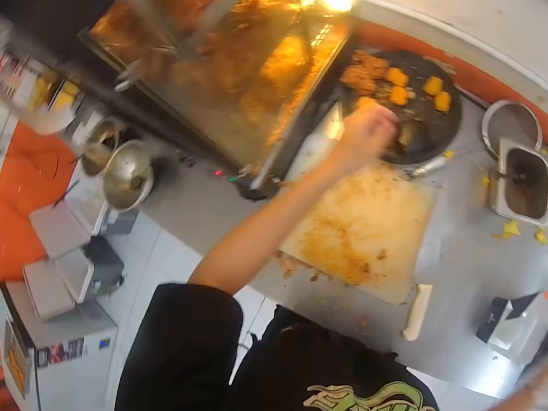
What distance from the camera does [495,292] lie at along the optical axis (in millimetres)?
472

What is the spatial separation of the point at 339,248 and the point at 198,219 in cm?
37.9

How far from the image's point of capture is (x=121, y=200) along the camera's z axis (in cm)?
70.0

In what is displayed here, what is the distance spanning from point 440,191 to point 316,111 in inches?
13.37

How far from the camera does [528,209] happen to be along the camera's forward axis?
17.54 inches

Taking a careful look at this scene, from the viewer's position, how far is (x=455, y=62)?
0.498m

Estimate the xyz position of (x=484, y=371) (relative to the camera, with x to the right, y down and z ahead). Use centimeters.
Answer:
(49.1, 40.6, 43.7)

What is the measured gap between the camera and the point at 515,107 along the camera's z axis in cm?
46.0

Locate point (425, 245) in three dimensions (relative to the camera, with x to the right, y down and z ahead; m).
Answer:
(0.319, 0.085, 0.524)

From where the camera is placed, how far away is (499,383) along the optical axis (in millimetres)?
424

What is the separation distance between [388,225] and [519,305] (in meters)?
0.351

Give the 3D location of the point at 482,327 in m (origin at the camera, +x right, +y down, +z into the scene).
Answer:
(0.469, 0.282, 0.459)

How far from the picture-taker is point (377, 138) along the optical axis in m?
0.385

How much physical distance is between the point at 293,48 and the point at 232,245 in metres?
0.396

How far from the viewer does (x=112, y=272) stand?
5.124 feet

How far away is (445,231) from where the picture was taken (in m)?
0.518

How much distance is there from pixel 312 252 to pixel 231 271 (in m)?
0.266
